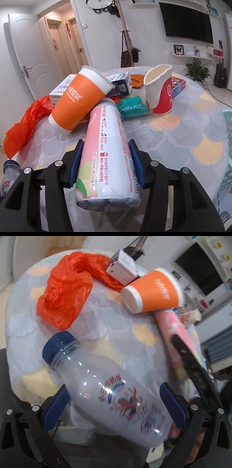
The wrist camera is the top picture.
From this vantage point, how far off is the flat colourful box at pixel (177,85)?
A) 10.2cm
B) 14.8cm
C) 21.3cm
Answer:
C
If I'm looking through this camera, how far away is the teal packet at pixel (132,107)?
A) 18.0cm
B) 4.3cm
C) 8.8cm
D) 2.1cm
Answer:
A
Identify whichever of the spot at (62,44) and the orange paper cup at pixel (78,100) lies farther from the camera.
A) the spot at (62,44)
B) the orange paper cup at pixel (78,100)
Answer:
A
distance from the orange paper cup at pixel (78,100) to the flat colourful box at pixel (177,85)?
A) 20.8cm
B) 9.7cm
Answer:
A
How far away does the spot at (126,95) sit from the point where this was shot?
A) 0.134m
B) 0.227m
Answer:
B
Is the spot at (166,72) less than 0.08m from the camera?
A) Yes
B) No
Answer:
B
